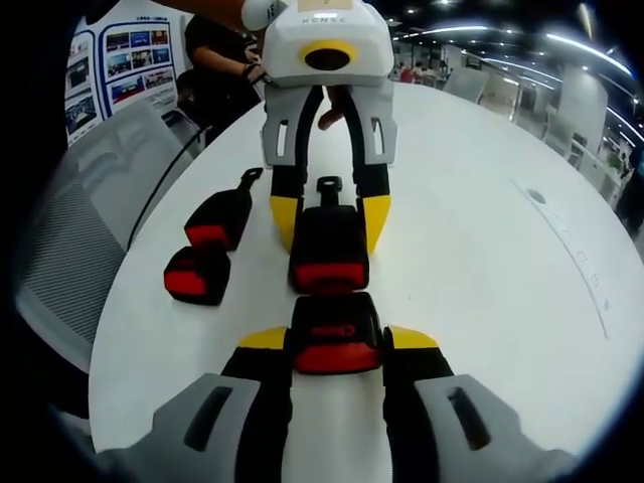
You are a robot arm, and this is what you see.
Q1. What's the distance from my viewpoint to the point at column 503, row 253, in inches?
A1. 6.1 in

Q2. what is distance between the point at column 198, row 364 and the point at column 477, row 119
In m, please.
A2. 0.921 m

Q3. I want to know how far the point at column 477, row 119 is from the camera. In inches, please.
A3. 21.3 in

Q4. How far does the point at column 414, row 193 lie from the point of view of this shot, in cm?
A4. 22.4 cm

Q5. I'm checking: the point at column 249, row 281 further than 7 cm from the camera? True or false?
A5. true

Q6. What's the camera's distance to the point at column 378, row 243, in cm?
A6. 17.8 cm

